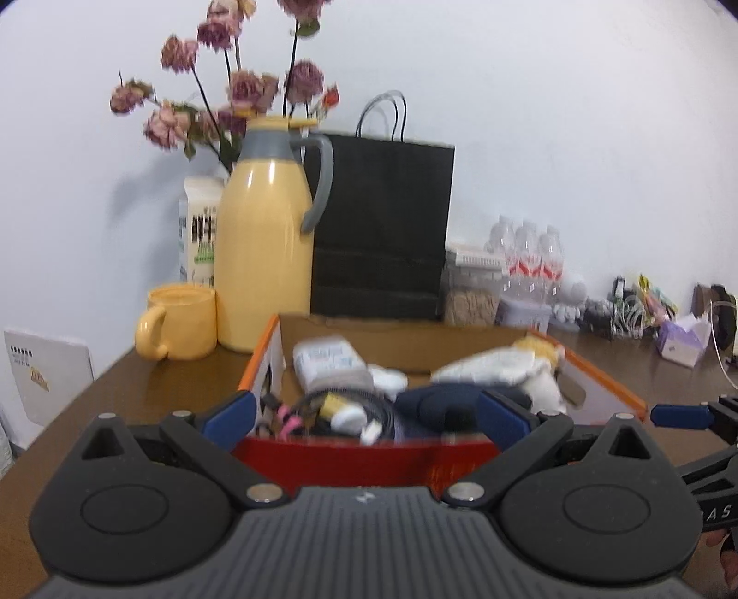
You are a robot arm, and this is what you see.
the surface at column 409, row 72 camera range (cm): 58.6
closest between the surface at column 249, row 205 and the surface at column 390, row 278: surface at column 249, row 205
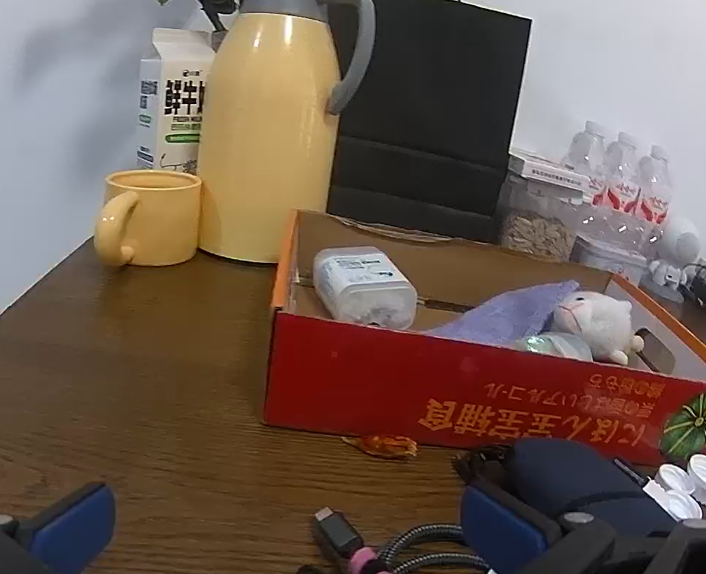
the surface at column 575, row 502 camera range (cm): 21.8
closest between the surface at column 554, row 111 and the surface at column 250, row 462: surface at column 250, row 462
